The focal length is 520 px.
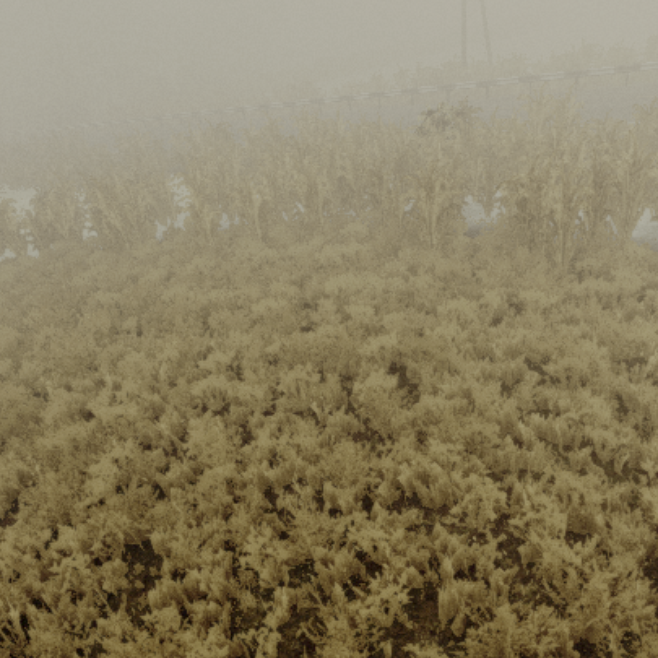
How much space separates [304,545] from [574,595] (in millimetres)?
2414

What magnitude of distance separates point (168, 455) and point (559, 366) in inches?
204

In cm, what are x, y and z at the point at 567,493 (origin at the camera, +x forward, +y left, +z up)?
(509, -232, -159)

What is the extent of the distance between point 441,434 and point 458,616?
205cm

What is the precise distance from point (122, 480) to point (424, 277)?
5781mm

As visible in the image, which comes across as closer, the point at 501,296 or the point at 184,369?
the point at 184,369

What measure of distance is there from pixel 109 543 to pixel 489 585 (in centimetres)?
389

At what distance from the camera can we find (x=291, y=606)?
15.9 feet

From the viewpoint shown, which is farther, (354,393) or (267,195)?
(267,195)

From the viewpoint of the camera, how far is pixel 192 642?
176 inches

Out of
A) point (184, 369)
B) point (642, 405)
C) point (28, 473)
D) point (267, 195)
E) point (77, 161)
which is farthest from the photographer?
point (77, 161)

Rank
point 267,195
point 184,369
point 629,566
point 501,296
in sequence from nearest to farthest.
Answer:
point 629,566, point 184,369, point 501,296, point 267,195

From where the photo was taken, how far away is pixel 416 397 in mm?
7224

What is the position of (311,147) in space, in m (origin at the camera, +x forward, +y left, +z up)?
(15.60, 0.54, 5.47)

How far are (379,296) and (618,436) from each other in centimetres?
478

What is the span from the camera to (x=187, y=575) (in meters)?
4.84

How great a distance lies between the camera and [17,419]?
7.41m

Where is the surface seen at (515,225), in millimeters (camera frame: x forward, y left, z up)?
(10343, -3698, 2066)

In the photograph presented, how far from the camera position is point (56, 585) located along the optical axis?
5.19m

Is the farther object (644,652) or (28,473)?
(28,473)

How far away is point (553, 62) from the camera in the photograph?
82.0ft
